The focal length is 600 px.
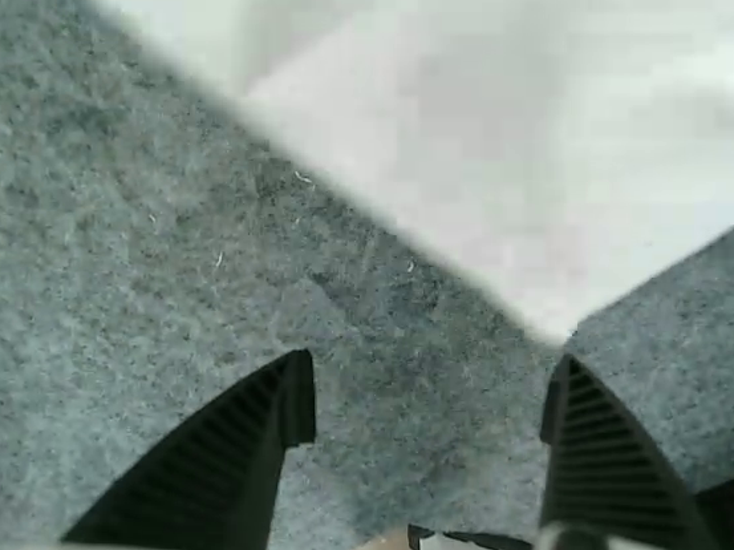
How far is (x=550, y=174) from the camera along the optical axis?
0.17 metres

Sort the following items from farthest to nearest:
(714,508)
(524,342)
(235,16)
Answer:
(714,508)
(524,342)
(235,16)

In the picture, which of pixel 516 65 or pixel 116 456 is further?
pixel 116 456

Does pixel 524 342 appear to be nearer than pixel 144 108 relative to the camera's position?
No

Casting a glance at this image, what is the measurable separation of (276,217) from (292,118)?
0.096ft

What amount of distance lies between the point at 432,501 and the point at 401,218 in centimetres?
12.9

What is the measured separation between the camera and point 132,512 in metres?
0.08

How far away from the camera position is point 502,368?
209 millimetres

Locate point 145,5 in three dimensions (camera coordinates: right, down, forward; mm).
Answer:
(-52, -64, 141)

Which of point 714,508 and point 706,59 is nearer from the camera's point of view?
point 706,59

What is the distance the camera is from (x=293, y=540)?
251mm

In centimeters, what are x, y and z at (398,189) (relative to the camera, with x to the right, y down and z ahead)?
(0.9, -2.4, 17.0)

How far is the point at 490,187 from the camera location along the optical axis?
0.17m

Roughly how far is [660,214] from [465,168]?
6.2 cm

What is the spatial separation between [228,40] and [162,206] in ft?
0.17

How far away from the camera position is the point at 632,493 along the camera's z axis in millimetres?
87

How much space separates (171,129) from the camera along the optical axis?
156mm

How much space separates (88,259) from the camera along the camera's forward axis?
0.17m

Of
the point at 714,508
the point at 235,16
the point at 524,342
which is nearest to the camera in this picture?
the point at 235,16

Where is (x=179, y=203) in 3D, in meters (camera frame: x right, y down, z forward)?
(-0.053, -0.020, 0.168)

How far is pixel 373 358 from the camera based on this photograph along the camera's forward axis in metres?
0.20

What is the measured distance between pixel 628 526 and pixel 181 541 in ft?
0.20
